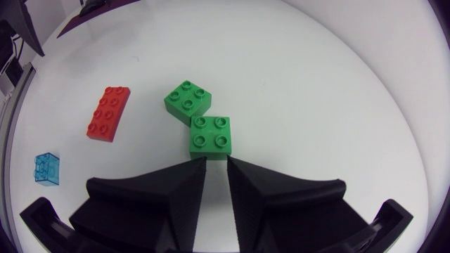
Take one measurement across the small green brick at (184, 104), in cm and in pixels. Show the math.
True size ≈ 3.4 cm
Edges: (174, 115), (201, 88)
Apparent size = sqrt((201 - 174)^2 + (115 - 88)^2) = 38 px
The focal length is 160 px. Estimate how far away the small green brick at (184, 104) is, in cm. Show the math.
Distance from the camera = focal length * true size / apparent size = 160 * 3.4 / 38 = 14.3 cm
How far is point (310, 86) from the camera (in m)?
0.19
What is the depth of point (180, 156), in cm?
12.9
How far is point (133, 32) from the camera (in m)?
0.24
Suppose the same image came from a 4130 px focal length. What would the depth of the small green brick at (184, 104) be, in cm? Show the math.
Distance from the camera = focal length * true size / apparent size = 4130 * 3.4 / 38 = 369.5 cm
